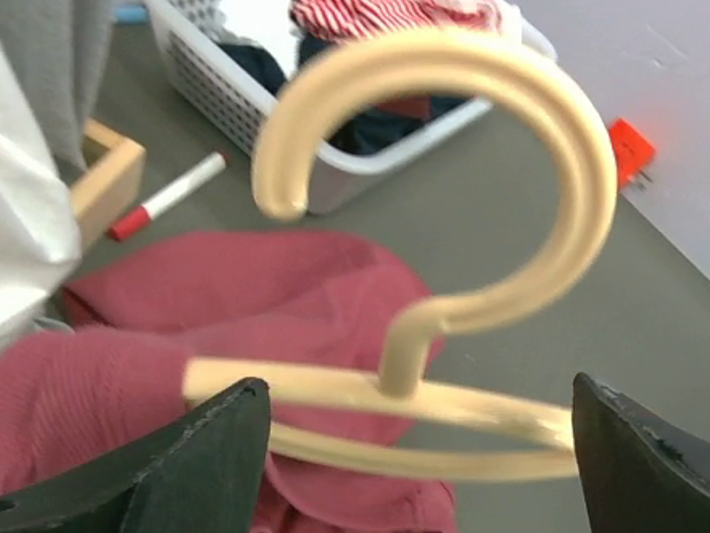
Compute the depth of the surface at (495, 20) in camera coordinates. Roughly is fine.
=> 0.59 m
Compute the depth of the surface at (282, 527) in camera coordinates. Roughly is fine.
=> 0.37 m
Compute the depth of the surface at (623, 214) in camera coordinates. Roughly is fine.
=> 0.70 m
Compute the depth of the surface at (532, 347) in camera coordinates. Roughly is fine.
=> 0.54 m
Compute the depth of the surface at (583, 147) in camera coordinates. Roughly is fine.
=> 0.10 m
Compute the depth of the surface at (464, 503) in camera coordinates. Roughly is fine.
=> 0.43 m
